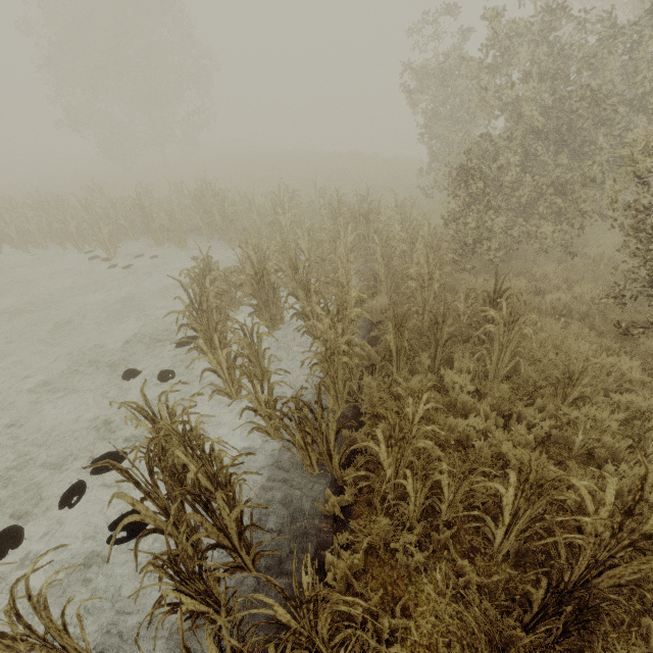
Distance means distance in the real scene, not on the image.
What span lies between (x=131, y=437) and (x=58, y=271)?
9598 mm

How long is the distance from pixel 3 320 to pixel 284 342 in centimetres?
845

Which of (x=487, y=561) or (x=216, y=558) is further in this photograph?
(x=216, y=558)

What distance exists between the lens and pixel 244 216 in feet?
43.0

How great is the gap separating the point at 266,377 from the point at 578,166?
7.61 metres

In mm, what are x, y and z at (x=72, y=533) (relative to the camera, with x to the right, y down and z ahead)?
(-3376, 2751, 4348)

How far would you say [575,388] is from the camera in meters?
4.31

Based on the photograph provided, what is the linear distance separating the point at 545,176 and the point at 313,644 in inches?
361

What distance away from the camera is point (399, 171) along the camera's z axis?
18.3 m

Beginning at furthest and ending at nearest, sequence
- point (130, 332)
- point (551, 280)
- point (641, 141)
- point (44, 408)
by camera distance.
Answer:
point (130, 332), point (551, 280), point (44, 408), point (641, 141)

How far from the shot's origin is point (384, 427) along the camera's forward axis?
473 cm

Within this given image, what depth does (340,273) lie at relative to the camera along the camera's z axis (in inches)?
283

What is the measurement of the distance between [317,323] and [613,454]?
4263mm

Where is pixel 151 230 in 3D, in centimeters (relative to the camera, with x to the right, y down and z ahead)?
(-659, -363, 1230)

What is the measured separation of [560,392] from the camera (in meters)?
4.48

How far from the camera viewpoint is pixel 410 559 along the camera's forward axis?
3281 millimetres

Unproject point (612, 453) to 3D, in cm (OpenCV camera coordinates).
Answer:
(368, 163, 420)

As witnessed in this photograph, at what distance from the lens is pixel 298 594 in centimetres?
211

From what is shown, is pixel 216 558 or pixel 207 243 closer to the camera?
pixel 216 558

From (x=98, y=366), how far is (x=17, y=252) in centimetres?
1108

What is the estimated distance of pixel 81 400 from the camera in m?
6.40

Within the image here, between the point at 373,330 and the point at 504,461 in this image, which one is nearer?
the point at 504,461

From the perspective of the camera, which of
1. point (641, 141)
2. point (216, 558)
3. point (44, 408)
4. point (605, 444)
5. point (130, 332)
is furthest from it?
point (130, 332)
